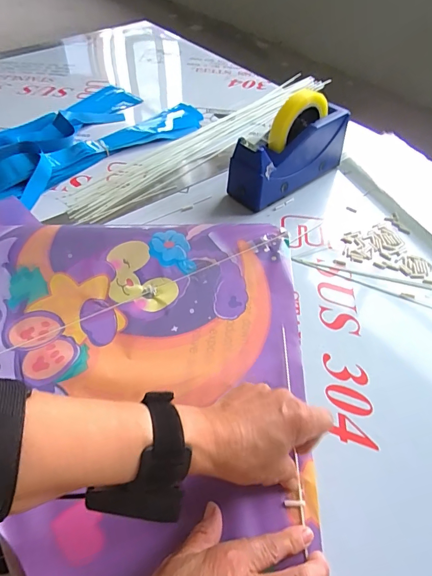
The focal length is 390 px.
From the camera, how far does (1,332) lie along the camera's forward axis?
0.45 meters

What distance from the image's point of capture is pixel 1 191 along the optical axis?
593 mm

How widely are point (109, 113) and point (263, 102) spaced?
32.2 centimetres

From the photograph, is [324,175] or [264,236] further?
[324,175]

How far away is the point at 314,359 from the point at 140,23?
3.991 ft

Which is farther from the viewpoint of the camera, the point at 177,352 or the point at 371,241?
the point at 371,241

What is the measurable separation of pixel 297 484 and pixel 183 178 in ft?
1.59

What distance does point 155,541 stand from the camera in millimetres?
322

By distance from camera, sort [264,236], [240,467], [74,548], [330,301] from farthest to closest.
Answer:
[264,236], [330,301], [74,548], [240,467]

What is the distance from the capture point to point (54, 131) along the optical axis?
2.289 ft

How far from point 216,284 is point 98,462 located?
11.05 inches

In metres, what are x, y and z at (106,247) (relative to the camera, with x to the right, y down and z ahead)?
(-0.143, -0.053, 0.499)

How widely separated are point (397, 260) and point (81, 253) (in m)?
0.42

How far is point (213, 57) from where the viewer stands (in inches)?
39.32

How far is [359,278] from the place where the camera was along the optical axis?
0.50 metres

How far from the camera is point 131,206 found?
59.4 cm

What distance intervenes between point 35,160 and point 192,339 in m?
0.43

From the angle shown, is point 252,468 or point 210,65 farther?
point 210,65

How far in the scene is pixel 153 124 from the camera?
0.76 meters

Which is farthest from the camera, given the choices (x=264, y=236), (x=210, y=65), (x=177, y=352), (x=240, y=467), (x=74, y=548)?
(x=210, y=65)

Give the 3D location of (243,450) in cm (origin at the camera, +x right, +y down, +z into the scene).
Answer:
(1.9, 11.5, 27.8)

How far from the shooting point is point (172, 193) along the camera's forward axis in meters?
0.62

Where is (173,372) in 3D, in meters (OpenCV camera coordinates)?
(-0.045, 0.089, 0.407)
